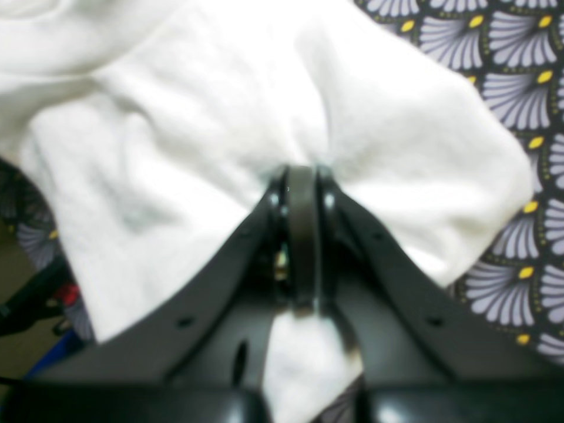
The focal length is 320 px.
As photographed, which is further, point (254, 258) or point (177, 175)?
point (177, 175)

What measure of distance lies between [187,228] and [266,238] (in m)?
0.046

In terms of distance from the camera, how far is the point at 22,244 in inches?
6.90

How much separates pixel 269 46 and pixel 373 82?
0.148 ft

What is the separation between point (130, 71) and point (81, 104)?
0.088 feet

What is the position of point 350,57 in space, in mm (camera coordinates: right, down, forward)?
(26, -58, 119)

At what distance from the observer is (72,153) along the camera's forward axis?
5.59 inches

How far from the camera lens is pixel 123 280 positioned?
131 mm

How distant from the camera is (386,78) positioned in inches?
4.49

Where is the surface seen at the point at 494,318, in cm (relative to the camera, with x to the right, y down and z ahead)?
(8.5, 4.3, 12.0)

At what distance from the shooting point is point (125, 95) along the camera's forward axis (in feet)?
0.449

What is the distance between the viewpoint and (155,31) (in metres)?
0.136

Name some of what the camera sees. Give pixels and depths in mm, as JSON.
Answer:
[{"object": "T-shirt", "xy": [183, 134], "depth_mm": 128}]

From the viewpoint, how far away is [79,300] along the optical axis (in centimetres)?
16.4

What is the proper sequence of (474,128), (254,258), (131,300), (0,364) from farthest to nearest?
(0,364)
(131,300)
(474,128)
(254,258)

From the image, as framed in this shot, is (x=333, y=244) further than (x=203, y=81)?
No

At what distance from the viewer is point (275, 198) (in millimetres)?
101

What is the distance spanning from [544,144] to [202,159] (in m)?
0.136
